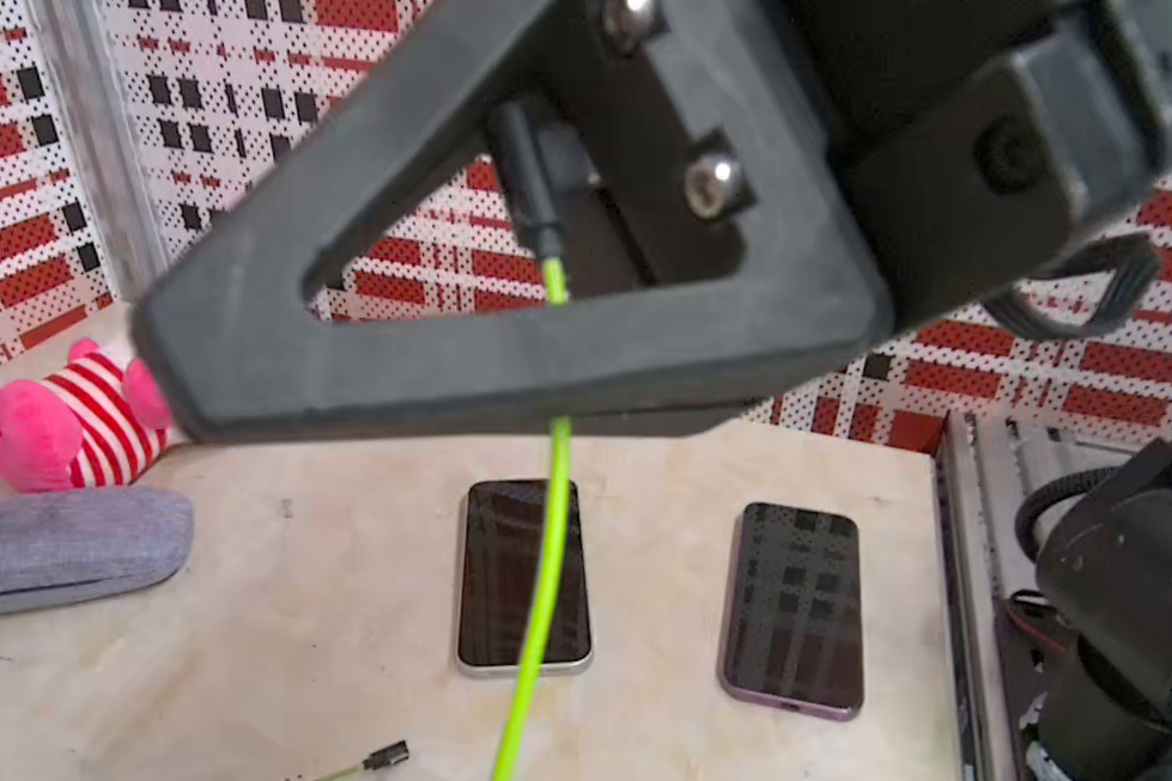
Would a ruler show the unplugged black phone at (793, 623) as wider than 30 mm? Yes
